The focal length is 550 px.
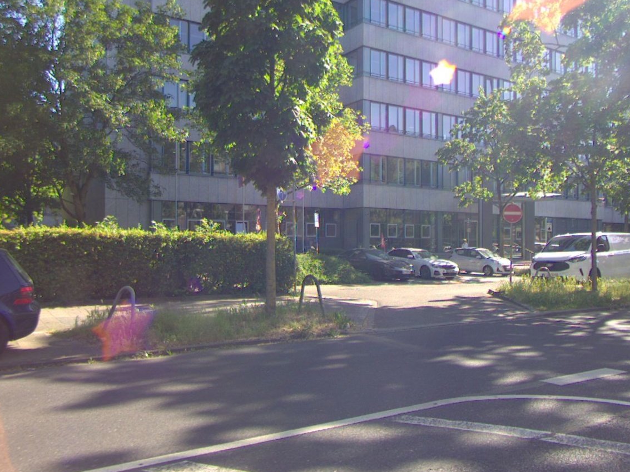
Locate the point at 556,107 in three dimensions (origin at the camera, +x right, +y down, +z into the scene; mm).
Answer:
(7627, -3965, 18334)

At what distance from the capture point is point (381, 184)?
1614 inches

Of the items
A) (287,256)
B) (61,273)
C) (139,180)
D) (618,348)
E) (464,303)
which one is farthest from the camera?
(139,180)

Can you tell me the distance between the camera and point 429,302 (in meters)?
13.9

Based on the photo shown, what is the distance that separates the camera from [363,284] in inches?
777

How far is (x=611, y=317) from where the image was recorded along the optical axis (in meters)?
11.6

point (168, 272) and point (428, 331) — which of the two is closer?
point (428, 331)

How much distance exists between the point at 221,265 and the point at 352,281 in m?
8.93

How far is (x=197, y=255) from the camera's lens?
44.3 feet

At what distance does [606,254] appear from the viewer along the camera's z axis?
20.3m

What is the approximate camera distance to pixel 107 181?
29.6 metres

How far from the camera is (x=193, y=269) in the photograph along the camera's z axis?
13.7 meters

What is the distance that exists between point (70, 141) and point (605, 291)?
2278 cm

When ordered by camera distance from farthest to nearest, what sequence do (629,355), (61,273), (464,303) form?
(464,303), (61,273), (629,355)

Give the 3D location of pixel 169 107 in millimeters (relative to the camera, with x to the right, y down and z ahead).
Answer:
(-7056, -5993, 25793)

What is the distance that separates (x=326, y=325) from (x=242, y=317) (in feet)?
4.83

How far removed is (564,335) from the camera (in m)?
9.16

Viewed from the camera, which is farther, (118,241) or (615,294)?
(615,294)

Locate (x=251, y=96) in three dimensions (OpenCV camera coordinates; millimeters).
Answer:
(-1053, -2202, 8901)

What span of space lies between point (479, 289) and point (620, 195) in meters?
28.7

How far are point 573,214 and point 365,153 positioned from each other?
2645 cm

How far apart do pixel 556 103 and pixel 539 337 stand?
473 inches
